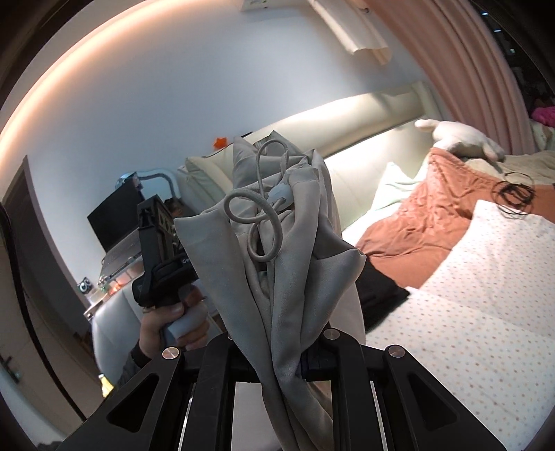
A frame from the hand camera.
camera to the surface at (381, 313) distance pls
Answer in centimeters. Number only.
53.5
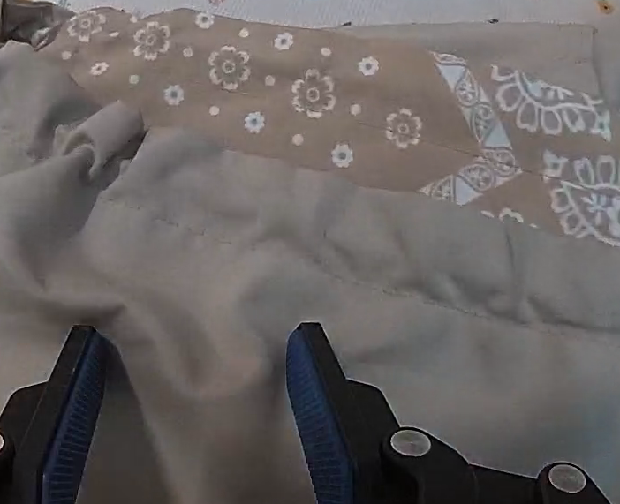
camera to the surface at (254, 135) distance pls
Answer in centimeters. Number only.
13.7
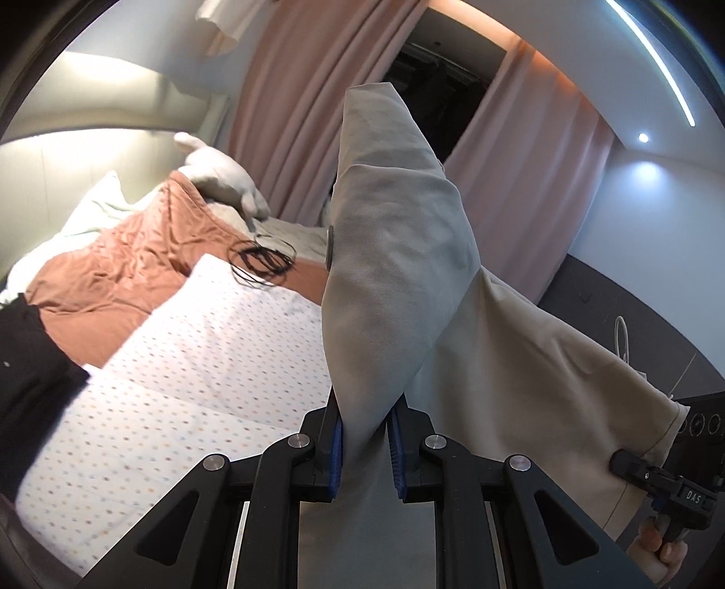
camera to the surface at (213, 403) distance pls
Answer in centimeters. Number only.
46.3
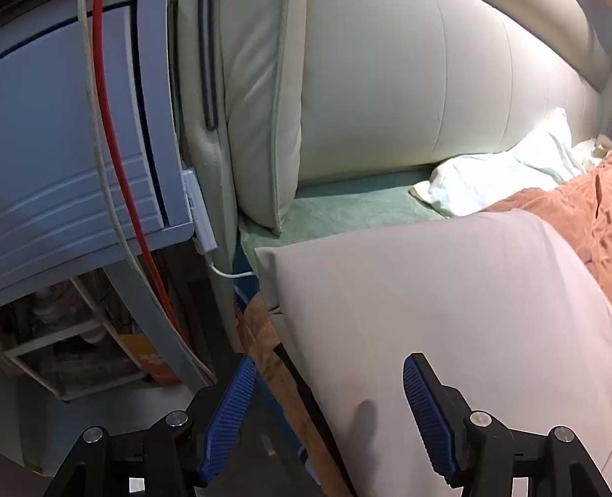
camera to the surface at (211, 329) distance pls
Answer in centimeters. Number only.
68.1
